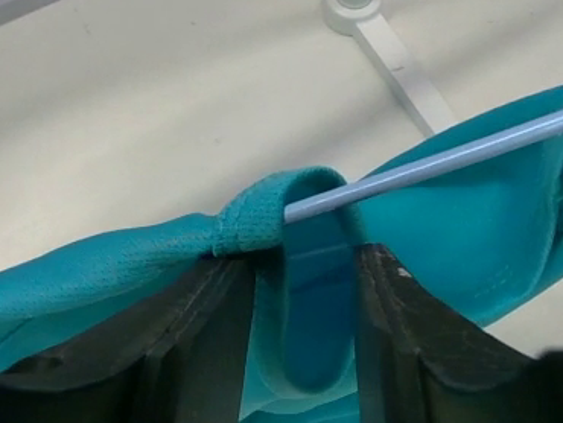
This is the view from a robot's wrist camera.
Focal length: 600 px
Pixel x=110, y=49 appears at a camera distance of 22.5 inches.
The estimated depth of pixel x=137, y=101 from the camera is 21.8 inches.
The depth of pixel x=553, y=26 is 22.9 inches.
Measured from the camera, the farther of pixel x=276, y=102 and pixel x=291, y=282 is pixel x=276, y=102.
Judging by eye, pixel x=137, y=171 is 20.9 inches from the camera.
The image puts pixel x=124, y=241 at a depth of 5.4 inches.
